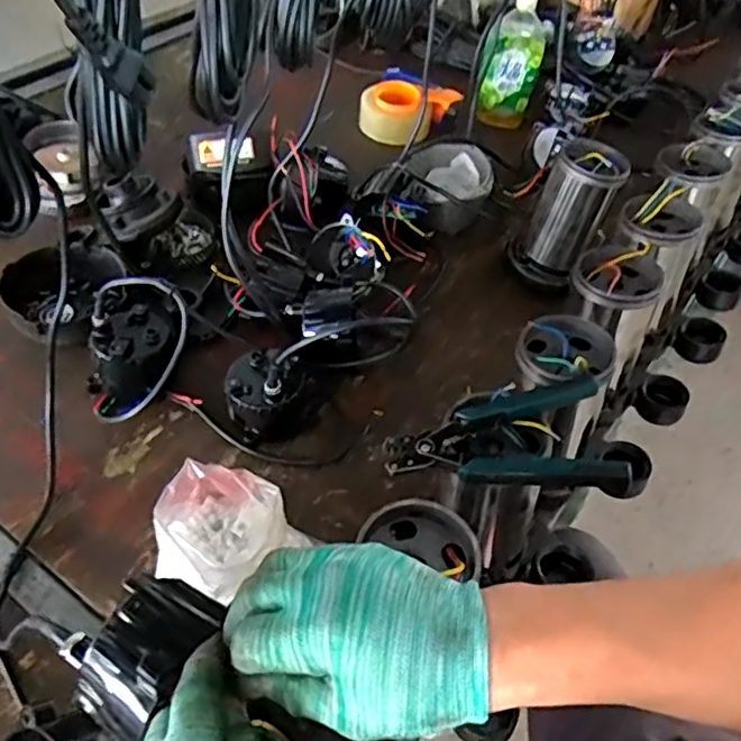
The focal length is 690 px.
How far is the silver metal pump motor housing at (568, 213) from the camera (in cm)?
91.3
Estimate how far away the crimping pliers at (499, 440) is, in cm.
55.4
